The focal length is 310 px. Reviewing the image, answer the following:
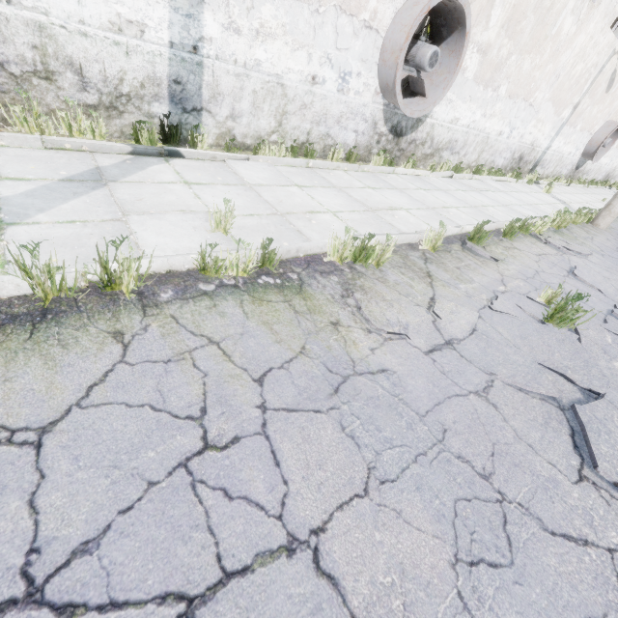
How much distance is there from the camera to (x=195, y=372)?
2150 millimetres

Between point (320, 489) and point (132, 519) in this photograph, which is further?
point (320, 489)

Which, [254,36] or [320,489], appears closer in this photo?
[320,489]

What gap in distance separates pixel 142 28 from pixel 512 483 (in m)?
6.84

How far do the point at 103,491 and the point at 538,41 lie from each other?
47.6ft

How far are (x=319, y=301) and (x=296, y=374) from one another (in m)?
0.99

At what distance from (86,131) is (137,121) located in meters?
0.75

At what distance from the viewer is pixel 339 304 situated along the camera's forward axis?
320 cm

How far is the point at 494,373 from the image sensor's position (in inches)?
117

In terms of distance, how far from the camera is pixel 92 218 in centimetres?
320

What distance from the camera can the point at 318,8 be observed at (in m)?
5.51

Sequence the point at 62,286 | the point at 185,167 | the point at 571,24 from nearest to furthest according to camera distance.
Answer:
the point at 62,286 < the point at 185,167 < the point at 571,24

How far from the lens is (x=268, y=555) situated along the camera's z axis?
1492 mm

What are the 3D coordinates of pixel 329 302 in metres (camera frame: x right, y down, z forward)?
(0.21, -0.06, 3.18)

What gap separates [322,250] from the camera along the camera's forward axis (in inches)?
154

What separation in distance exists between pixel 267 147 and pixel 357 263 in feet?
12.7

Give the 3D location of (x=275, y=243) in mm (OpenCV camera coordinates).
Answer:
(-411, -805, 3816)

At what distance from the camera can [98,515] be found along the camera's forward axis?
1439mm

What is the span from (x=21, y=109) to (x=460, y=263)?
6.64 meters

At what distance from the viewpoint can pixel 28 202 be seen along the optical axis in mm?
3127

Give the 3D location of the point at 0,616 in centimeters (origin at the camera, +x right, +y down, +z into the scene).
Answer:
(-115, 114, 115)

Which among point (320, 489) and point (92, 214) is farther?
point (92, 214)

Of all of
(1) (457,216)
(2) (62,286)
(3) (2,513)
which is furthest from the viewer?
(1) (457,216)
